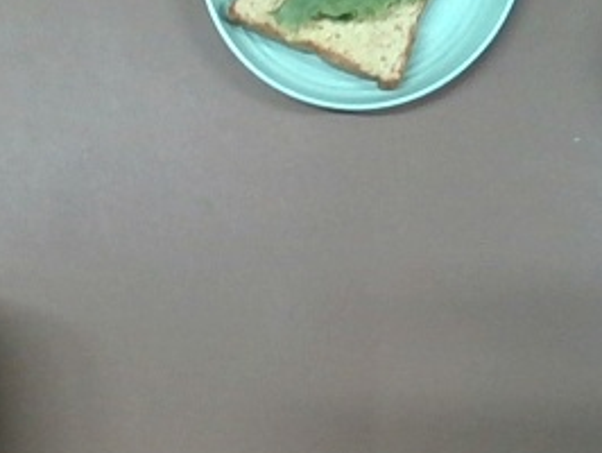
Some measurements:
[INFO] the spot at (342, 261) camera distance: 58.4 cm
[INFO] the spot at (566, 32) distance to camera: 58.1 cm
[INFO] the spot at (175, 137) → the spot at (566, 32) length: 25.6 cm
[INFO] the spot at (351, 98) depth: 57.0 cm
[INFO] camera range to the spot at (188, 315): 58.4 cm
